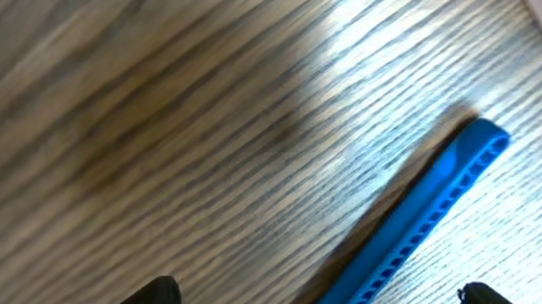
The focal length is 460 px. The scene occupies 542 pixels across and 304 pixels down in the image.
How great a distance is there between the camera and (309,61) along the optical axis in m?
0.117

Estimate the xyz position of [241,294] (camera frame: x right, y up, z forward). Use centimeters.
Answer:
(-0.9, -4.3, 14.3)

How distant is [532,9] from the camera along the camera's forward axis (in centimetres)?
11.4

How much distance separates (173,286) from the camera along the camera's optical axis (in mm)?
94

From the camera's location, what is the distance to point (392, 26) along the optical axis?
0.114 m

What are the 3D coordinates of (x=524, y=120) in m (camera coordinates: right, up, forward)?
(0.075, 0.009, 0.127)

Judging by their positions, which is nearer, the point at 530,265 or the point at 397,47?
the point at 397,47

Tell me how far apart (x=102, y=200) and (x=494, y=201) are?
11.5 cm

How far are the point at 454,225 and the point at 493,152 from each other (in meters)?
0.030

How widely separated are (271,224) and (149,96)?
0.049m

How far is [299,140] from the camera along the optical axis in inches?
4.91

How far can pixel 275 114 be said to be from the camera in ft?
0.399

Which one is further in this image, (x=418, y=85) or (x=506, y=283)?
(x=506, y=283)

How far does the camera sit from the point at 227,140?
0.405 ft

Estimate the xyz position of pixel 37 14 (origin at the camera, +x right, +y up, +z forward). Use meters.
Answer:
(-0.053, 0.031, 0.109)

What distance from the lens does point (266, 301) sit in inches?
5.68

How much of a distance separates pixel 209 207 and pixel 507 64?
9.2 cm

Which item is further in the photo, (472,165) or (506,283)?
(506,283)

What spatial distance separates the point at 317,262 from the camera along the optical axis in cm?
14.0

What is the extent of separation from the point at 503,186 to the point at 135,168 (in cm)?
10.8

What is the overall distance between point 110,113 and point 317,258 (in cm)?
7.1
